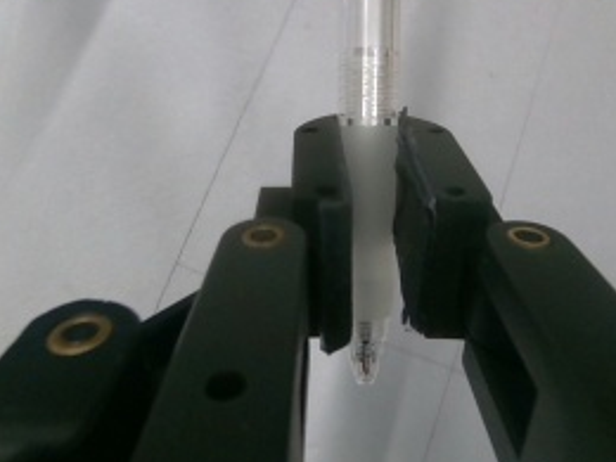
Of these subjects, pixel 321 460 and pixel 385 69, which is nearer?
pixel 385 69

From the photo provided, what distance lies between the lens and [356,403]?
0.156 meters

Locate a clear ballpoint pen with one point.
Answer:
[368,81]

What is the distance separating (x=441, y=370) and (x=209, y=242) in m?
0.083

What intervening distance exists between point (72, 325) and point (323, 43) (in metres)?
0.144

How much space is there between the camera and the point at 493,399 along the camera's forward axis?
0.232ft

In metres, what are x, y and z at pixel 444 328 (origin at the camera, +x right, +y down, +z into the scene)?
(0.022, 0.015, 0.081)

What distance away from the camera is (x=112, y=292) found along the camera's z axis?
166mm

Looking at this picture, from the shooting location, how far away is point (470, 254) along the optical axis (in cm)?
7.6

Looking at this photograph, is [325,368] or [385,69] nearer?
[385,69]

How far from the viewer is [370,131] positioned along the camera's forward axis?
0.088 m

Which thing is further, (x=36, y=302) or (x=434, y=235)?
(x=36, y=302)

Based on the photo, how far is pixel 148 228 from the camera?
16.9cm

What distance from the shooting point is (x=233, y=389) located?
53 millimetres

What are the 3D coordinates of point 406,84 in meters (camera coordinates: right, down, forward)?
(0.034, -0.051, 0.175)

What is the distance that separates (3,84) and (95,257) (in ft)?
0.239

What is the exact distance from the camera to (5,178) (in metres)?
0.175

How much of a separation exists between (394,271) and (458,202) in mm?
30
